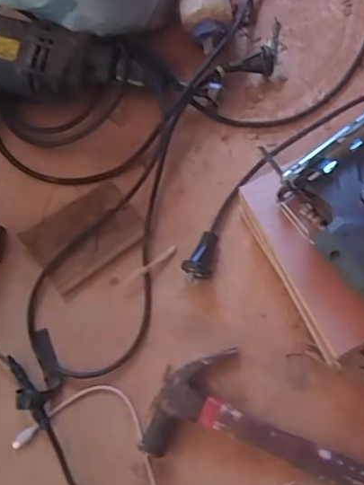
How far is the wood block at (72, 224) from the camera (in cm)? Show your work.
Opposite edges: (35, 262), (122, 195)
True size ≈ 12.5 cm
Apparent size = √((122 − 35)² + (262 − 195)²) = 110 px
Focal length ≈ 500 px
Depth = focal length × true size ÷ apparent size = 500 × 12.5 ÷ 110 = 56.8 cm
